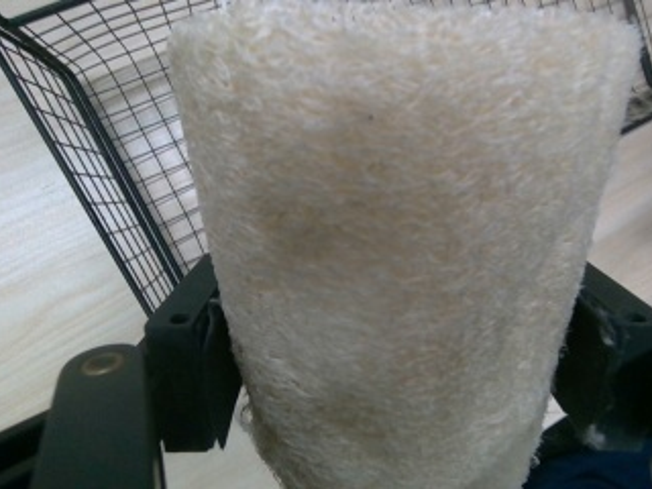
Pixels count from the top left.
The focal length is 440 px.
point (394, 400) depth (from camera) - 6.0 cm
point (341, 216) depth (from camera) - 4.8 cm
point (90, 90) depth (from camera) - 24.2 cm
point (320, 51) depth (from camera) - 4.0 cm
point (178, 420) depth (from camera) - 7.3 cm
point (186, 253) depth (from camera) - 26.0 cm
